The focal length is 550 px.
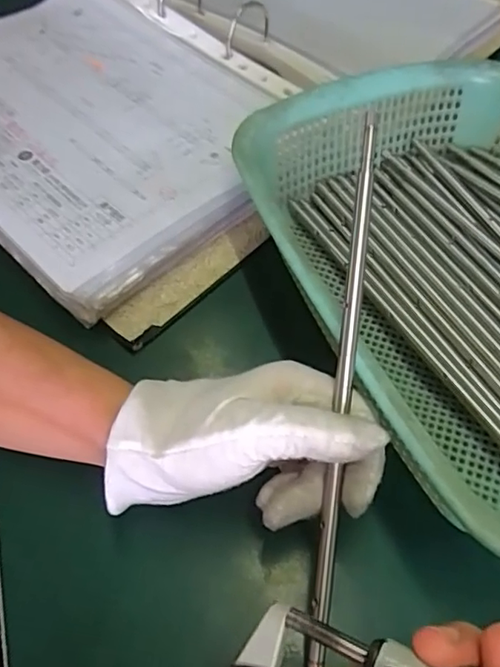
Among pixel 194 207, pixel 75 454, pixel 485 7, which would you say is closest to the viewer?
pixel 75 454

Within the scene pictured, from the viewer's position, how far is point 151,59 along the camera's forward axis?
44.1 centimetres

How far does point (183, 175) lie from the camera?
377 millimetres

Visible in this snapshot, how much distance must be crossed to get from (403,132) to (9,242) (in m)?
0.283

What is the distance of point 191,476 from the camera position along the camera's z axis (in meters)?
0.237

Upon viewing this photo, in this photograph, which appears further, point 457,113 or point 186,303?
point 457,113

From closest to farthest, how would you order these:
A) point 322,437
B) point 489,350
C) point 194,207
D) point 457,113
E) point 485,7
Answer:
point 322,437
point 489,350
point 194,207
point 457,113
point 485,7

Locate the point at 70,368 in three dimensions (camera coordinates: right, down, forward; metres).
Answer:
(-0.089, 0.017, 0.279)

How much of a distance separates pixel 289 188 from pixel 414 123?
0.342 ft

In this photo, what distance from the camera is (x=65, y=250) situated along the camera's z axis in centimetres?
34.0

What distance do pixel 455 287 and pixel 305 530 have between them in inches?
6.71

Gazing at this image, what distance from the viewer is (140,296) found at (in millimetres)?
354

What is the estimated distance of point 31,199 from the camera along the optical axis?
361 mm

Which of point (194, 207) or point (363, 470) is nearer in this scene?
point (363, 470)

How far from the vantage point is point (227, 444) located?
0.224 m

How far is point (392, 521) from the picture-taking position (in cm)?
29.4

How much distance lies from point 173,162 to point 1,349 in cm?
17.9

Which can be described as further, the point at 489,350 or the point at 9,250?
the point at 9,250

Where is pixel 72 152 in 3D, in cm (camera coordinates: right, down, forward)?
(-12.4, -12.6, 38.7)

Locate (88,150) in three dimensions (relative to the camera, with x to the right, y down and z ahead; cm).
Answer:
(-11.3, -12.8, 38.8)

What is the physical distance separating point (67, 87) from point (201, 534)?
1.120ft

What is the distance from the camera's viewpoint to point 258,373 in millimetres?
254

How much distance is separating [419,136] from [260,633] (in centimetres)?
34.7
